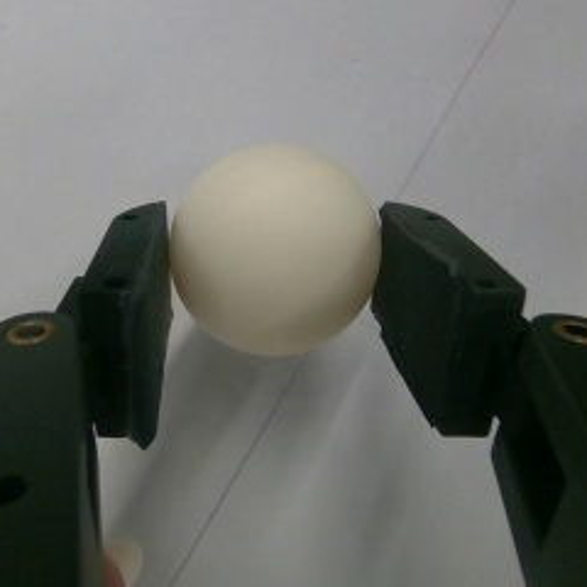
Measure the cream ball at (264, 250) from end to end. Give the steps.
True span: about 3.5 cm
Edge pixels: (169, 250), (380, 250)
Span in pixels = 380 - 169 = 211 px
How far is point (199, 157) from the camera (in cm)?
15.9
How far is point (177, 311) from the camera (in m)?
0.134
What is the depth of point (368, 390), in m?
0.132
